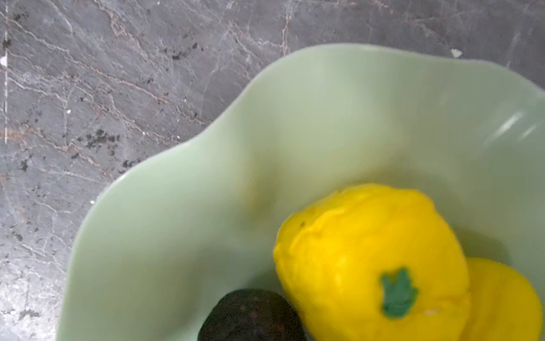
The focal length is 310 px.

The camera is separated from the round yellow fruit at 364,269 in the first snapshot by 0.097 m.
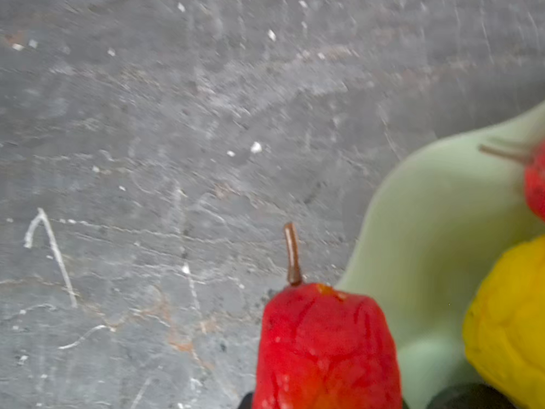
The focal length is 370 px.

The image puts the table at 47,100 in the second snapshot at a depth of 0.287 m.
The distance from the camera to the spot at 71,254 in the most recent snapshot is 0.256 m.
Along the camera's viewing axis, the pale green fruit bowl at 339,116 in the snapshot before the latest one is 0.115 m out.
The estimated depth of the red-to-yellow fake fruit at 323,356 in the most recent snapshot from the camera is 0.072 m.
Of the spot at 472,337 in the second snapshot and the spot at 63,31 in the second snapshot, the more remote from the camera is the spot at 63,31 in the second snapshot.
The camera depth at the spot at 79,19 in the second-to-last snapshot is 0.147 m.
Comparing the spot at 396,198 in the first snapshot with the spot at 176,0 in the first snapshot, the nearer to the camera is the spot at 396,198 in the first snapshot.
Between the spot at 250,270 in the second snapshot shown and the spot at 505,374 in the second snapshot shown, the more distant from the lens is the spot at 250,270 in the second snapshot shown.
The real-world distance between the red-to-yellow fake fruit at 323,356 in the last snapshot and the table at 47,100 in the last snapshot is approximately 0.287 m.
